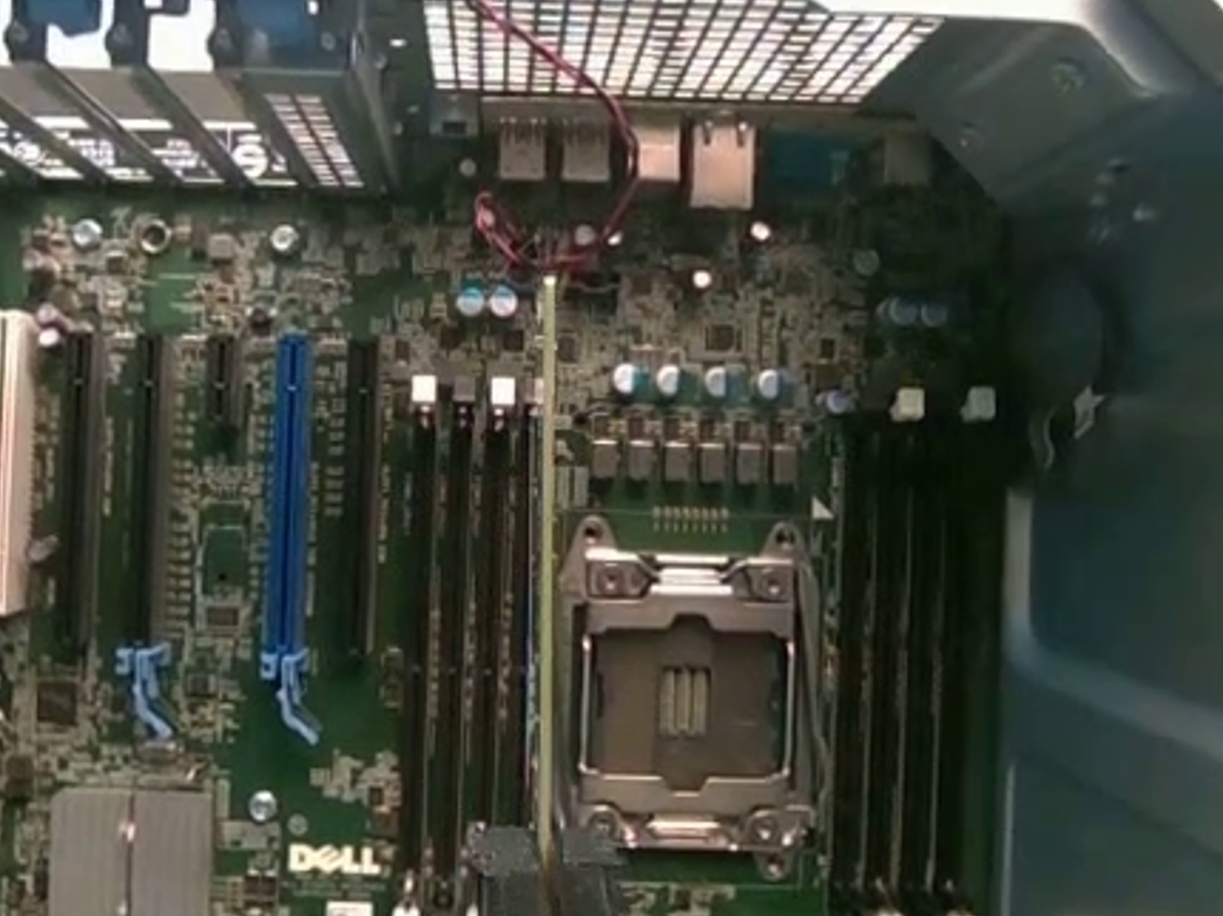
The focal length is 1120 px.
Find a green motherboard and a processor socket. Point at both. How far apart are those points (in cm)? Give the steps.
Green motherboard: pixel (248, 732), depth: about 32.8 cm
Processor socket: pixel (684, 638), depth: about 32.5 cm
Gap across the image: about 13.0 cm
Depth gap = 32.8 - 32.5 = 0.3 cm
Total distance = sqrt(gap across the image^2 + depth gap^2) = sqrt(13.0^2 + 0.3^2) = 13.0 cm
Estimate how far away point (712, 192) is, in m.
0.302
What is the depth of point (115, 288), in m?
0.331
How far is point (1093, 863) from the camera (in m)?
0.274
